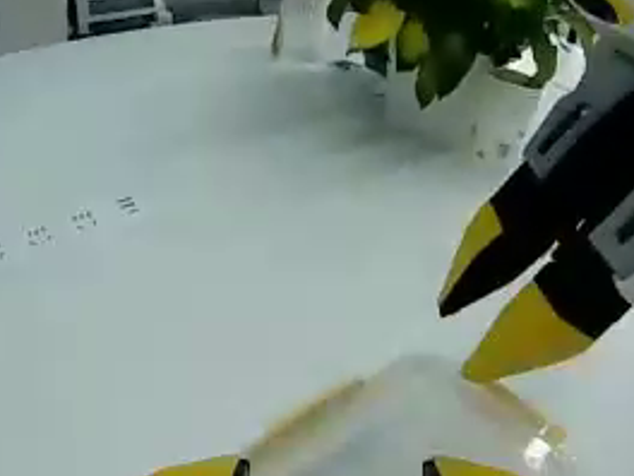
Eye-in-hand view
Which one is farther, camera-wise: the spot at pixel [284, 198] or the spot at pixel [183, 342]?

the spot at pixel [284, 198]

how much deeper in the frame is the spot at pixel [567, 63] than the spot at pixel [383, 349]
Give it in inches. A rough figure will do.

approx. 35 inches

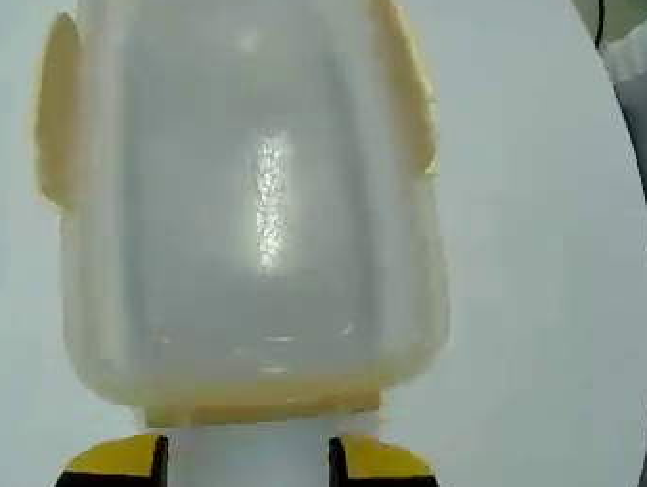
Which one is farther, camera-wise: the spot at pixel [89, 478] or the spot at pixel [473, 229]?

the spot at pixel [473, 229]

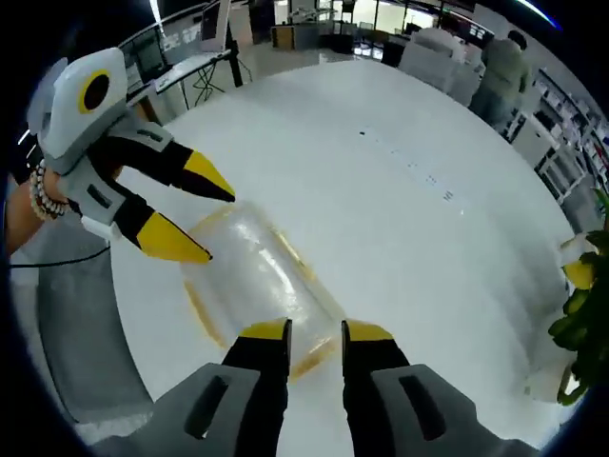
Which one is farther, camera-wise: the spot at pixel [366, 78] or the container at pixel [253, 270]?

the spot at pixel [366, 78]

